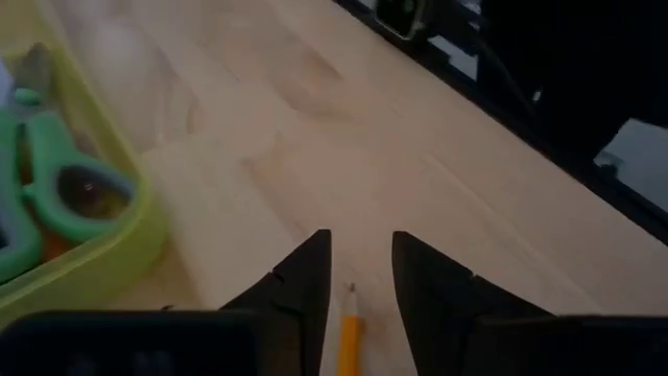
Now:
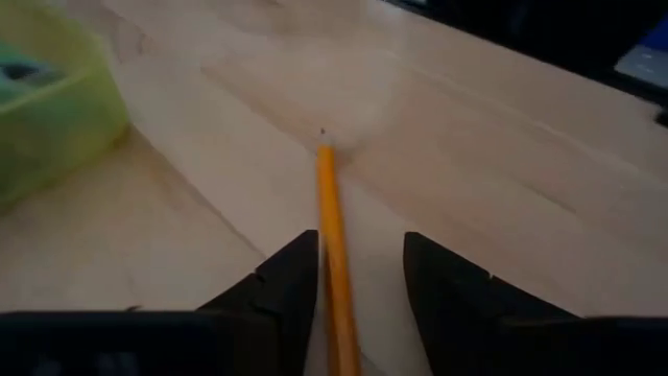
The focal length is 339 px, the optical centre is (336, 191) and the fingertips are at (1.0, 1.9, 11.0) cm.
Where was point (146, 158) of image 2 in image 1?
[177, 276]
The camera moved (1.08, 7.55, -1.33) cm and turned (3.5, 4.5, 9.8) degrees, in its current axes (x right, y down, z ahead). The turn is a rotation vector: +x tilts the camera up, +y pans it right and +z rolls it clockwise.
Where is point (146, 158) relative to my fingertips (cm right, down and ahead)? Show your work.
Match in image 1: (177, 276)
Lens distortion: small
Corrected for the turn = (177, 276) rotated by (-3.5, -4.5, -9.8) degrees = (160, 332)
Parallax in y = 332 - 158 = 174 px
Pixels from centre = 332 - 191 = 141 px
Depth = (focal length * move down - pixels from centre * move ahead) / parallax = (339 * 7.55 - 141 * (-1.33)) / 174 = (2559.45 - (-187.53)) / 174 = 2746.98 / 174 = 15.8 cm
Right of the camera = (x - centre x) * depth / focal length = (146 - 336) * 15.8 / 339 = -8.9 cm
Down from the camera = (y - centre y) * depth / focal length = (158 - 191) * 15.8 / 339 = -1.5 cm
Offset = (right, down, depth) - fingertips = (-8.9, -1.5, 15.8) - (1.0, 1.9, 11.0) = (-9.9, -3.4, 4.8) cm
Would closing now pinch that exact spot? no
